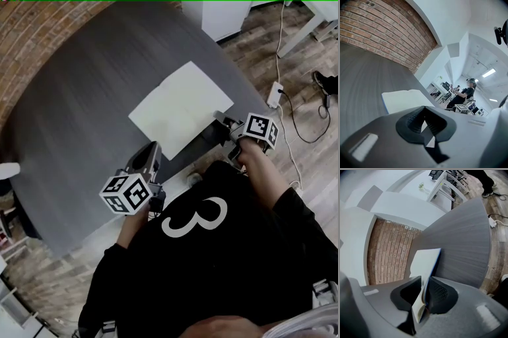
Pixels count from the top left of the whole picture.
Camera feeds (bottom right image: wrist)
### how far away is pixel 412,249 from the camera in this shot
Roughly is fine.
Roughly 48 cm.

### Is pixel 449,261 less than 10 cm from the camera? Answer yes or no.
Yes.

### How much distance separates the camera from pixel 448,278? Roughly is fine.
Roughly 7 cm.

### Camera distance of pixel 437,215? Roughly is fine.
Roughly 63 cm.

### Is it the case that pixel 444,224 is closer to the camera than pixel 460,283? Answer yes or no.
No.

